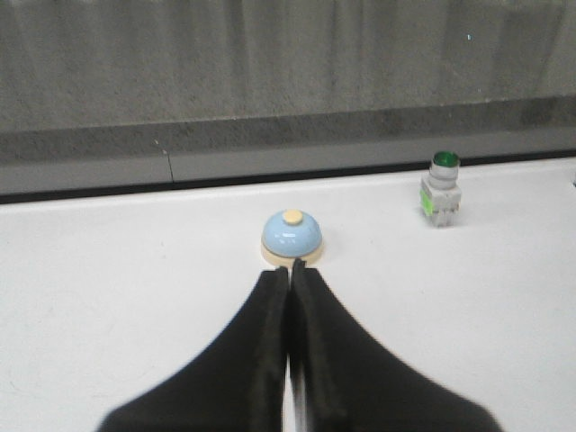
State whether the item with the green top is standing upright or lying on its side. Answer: It is standing upright.
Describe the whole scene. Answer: A dark gripper reaches over a white surface towards a light blue dome with a pale yellow button on top and a tan base. Further back on the right is a small whitish item with a green top. Behind the surface is a grey, speckled panel.
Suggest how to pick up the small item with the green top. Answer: Grip its sides gently, keeping it upright.
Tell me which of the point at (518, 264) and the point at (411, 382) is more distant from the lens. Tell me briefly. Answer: It's the point at (518, 264).
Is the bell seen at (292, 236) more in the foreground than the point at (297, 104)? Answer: yes
